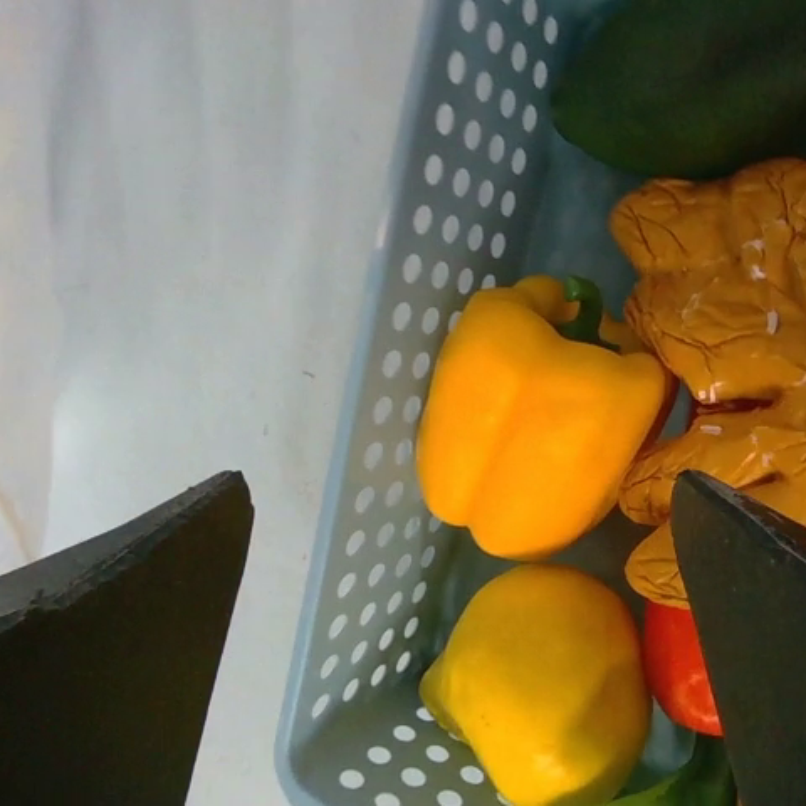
Is the yellow pepper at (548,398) narrow enough for a parallel gripper with a 5.6 inches stroke? Write 1 for yes and 0 for no.
1
is the light blue basket at (502,200) down or up from the yellow pepper in the frame
up
Which horizontal direction should the yellow pepper be moved so that it is in the centre of the image, not off to one side?
left
